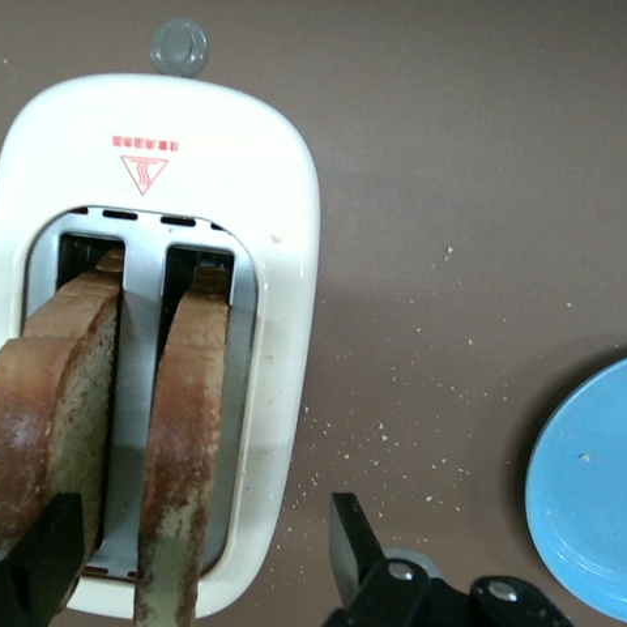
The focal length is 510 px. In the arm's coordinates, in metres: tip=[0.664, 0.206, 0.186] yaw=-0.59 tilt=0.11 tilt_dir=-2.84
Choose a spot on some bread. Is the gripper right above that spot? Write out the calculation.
Bread: at (183, 443)
Where the gripper would land: (206, 510)
Gap right in the picture ≈ -0.001 m
Gap up in the picture ≈ 0.036 m
Picture right, in the arm's axes = (cos(yaw), sin(yaw)) = (cos(-0.59), sin(-0.59)) = (0.831, -0.556)
Picture up, in the arm's axes = (-sin(yaw), cos(yaw)) = (0.556, 0.831)
Move = gap right * picture right + gap up * picture up = -0.001 * (0.831, -0.556) + 0.036 * (0.556, 0.831) = (0.019, 0.030) m
New position = tip + move = (0.664, 0.206) + (0.019, 0.030) = (0.683, 0.236) m
Distance to move = sqrt(0.019^2 + 0.030^2) = 0.036 m
Lined up (within 0.02 m)? 0.036 >= 0.02, so no
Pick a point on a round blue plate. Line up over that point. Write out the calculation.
Round blue plate: at (589, 473)
Where the gripper would land: (206, 510)
Gap right in the picture ≈ 0.238 m
Gap up in the picture ≈ -0.081 m (measured in the arm's xy plane; from this camera angle, the point appears above the landing spot)
Picture right, in the arm's axes = (cos(yaw), sin(yaw)) = (cos(-0.59), sin(-0.59)) = (0.831, -0.556)
Picture up, in the arm's axes = (-sin(yaw), cos(yaw)) = (0.556, 0.831)
Move = gap right * picture right + gap up * picture up = 0.238 * (0.831, -0.556) + (-0.081) * (0.556, 0.831) = (0.153, -0.200) m
New position = tip + move = (0.664, 0.206) + (0.153, -0.200) = (0.817, 0.006) m
Distance to move = sqrt(0.153^2 + (-0.200)^2) = 0.252 m
Lined up before moving (within 0.02 m)? 0.252 >= 0.02, so no
